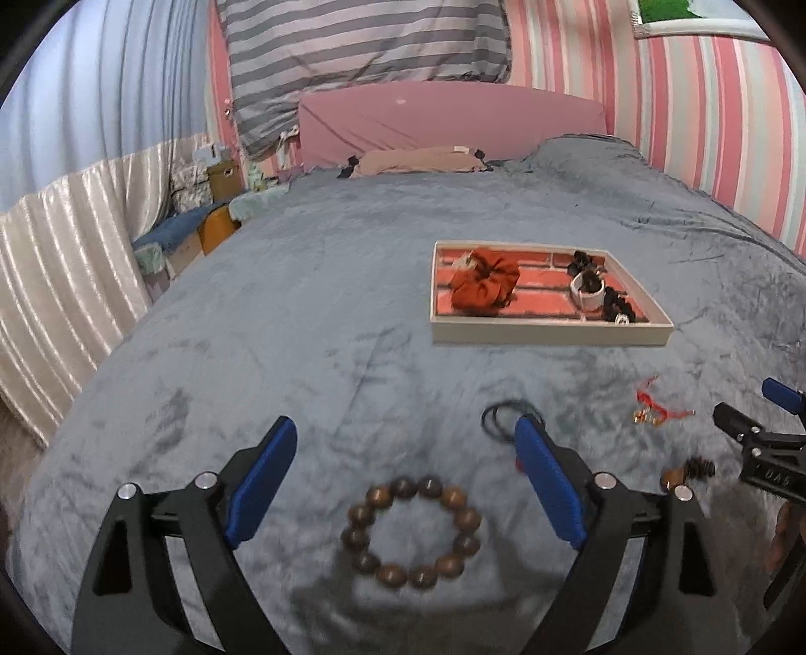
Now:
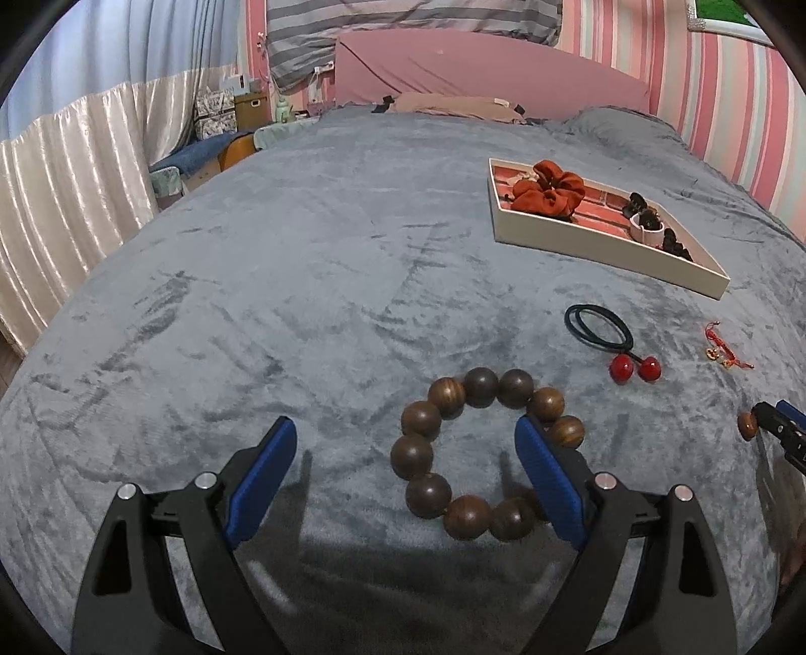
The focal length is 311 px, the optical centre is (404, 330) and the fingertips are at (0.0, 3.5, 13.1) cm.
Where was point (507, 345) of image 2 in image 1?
[427, 452]
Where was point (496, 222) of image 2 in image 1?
[433, 326]
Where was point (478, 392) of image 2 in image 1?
[400, 494]
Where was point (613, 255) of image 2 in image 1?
[543, 338]
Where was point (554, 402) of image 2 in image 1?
[455, 499]
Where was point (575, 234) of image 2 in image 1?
[501, 328]
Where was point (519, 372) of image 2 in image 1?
[430, 478]
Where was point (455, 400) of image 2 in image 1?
[383, 501]
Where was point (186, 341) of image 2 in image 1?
[194, 456]
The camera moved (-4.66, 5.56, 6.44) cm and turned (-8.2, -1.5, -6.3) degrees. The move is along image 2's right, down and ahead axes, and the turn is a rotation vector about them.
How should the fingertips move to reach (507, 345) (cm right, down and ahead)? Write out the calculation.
Same point in image 1: (427, 452)
Lens distortion: small
With the camera's turn undone = (427, 452) rotated by (8.2, 1.5, 6.3) degrees = (423, 405)
Disparity in x = 423 - 507 = -84 px
Pixels from centre = 423 - 404 = 19 px
Depth = (focal length × move right - pixels from centre × move ahead) / disparity = (311 × (-4.66) - 19 × 6.44) / (-84) = (-1449.26 - 122.36) / (-84) = -1571.62 / (-84) = 18.7 cm
Right of the camera ≈ 6.4 cm
Down from the camera ≈ 1.0 cm
From the fingertips = (right, down, depth) - fingertips = (6.4, 1.0, 18.7) - (0.0, 3.5, 13.1) = (6.4, -2.5, 5.6) cm
Would closing now pinch that exact spot? no
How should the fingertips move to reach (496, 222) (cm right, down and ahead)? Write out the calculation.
Same point in image 1: (433, 326)
Lens distortion: too large to triangulate
Depth ≈ 27.3 cm
Right of the camera ≈ 8.7 cm
Down from the camera ≈ -10.2 cm
From the fingertips = (right, down, depth) - fingertips = (8.7, -10.2, 27.3) - (0.0, 3.5, 13.1) = (8.7, -13.7, 14.2) cm
Would closing now pinch that exact spot? no
